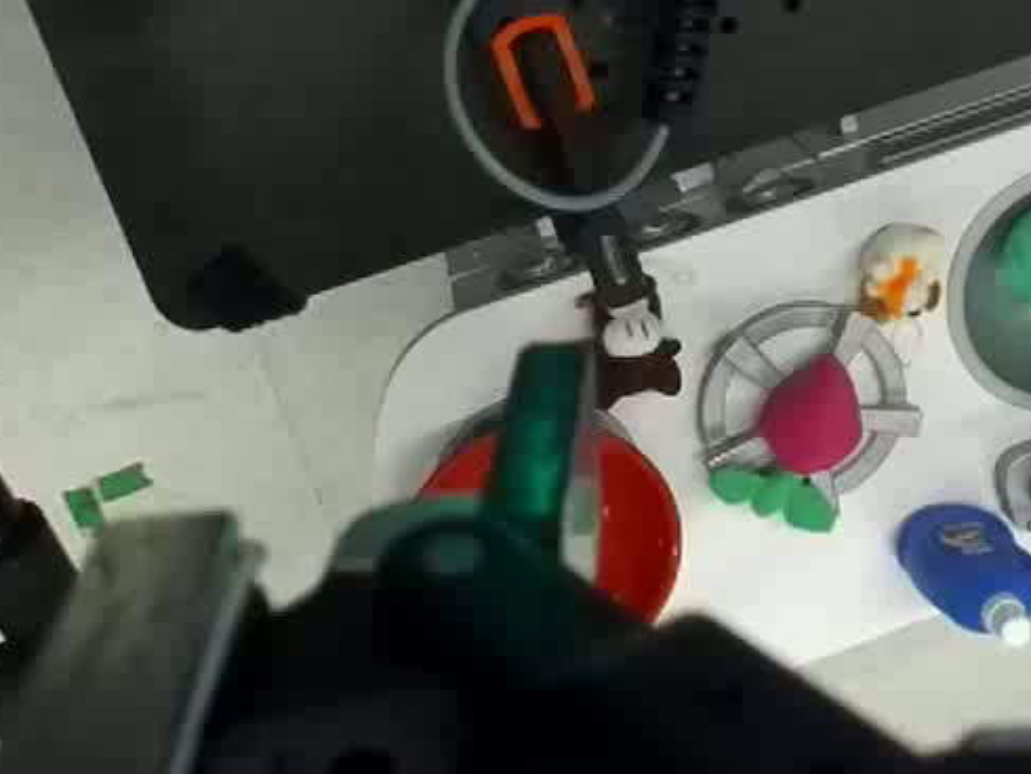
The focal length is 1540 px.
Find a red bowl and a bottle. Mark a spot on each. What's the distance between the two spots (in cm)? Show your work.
Red bowl: pixel (634, 554), depth ≈ 91.3 cm
Bottle: pixel (971, 568), depth ≈ 95.5 cm
Offset in the image plane ≈ 20.6 cm
Depth offset = 95.5 − 91.3 = 4.2 cm
Distance = √(offset in the image plane² + depth offset²) = √(20.6² + 4.2²) = 21.0 cm
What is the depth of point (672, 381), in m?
0.91
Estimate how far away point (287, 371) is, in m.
1.36
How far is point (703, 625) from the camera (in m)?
0.10
